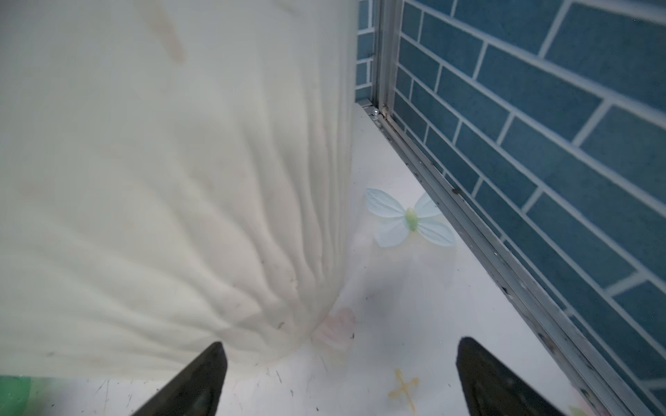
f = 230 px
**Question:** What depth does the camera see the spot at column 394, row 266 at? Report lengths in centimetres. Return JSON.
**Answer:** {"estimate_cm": 24.4}

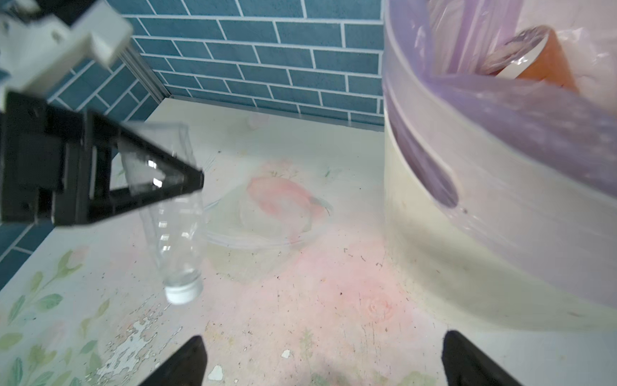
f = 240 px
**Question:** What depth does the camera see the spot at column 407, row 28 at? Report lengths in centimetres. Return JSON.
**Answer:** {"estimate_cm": 11.6}

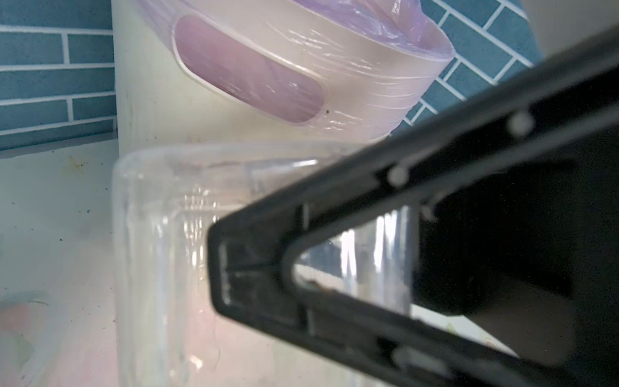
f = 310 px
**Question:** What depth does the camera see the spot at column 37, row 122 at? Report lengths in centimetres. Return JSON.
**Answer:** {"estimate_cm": 36.1}

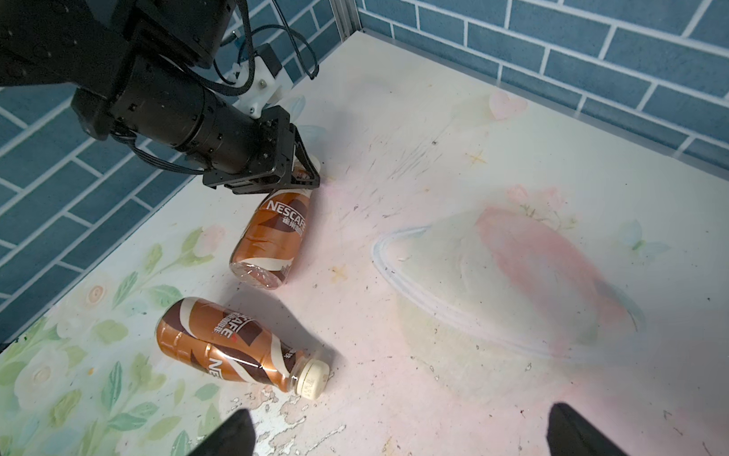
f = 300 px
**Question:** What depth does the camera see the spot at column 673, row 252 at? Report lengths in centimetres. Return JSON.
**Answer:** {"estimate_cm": 27.3}

